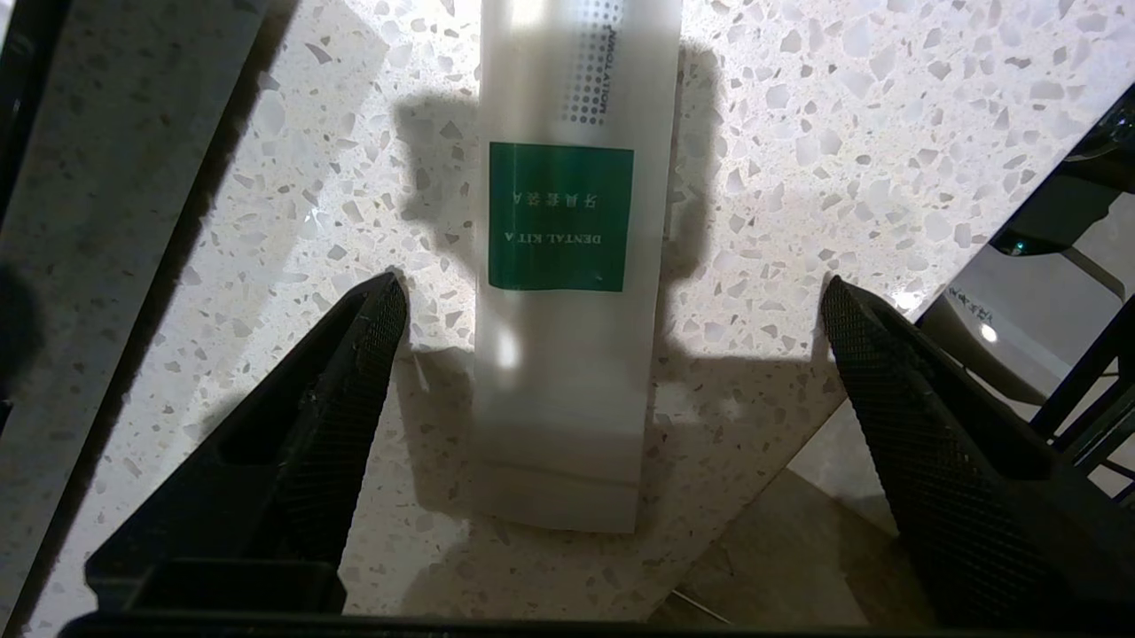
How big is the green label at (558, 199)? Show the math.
True size ≈ 2.8 cm
Endpoints: (555, 289), (561, 146)
Size in pixels = √((561 − 555)² + (289 − 146)²) = 143 px
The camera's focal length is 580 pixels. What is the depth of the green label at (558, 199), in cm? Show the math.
Distance = focal length × true size ÷ size in pixels = 580 × 2.8 ÷ 143 = 11.4 cm
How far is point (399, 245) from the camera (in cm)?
12.7
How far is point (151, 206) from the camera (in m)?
0.115
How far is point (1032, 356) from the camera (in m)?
0.783
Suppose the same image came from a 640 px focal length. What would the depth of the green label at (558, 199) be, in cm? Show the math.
Distance = focal length × true size ÷ size in pixels = 640 × 2.8 ÷ 143 = 12.5 cm
